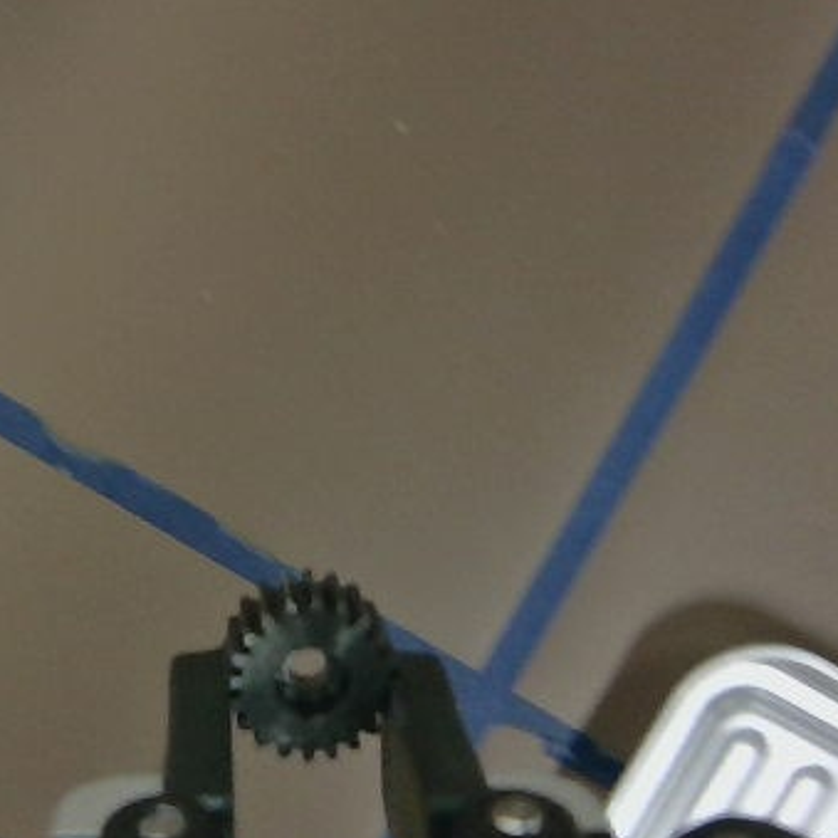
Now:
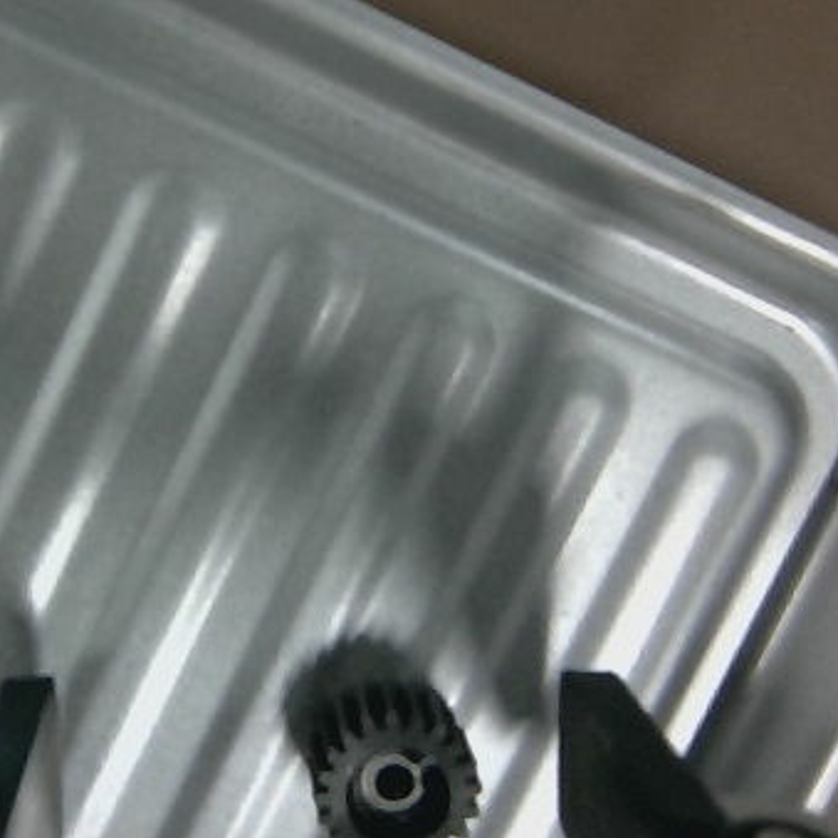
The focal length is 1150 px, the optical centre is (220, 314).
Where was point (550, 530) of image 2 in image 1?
out of view
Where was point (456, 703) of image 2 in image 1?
out of view
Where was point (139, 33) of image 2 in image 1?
out of view
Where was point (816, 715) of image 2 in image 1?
out of view
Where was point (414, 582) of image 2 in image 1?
out of view
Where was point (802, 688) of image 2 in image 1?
out of view
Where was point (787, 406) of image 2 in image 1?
out of view
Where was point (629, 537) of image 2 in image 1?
out of view
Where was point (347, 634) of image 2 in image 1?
out of view
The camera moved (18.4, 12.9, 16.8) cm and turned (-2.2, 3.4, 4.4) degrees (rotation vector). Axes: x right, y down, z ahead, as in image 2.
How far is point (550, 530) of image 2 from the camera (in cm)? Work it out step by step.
In image 1: out of view, so can't triangulate
Depth ≈ 15.8 cm
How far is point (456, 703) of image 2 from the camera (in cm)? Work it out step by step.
In image 1: out of view, so can't triangulate
Depth ≈ 16.0 cm
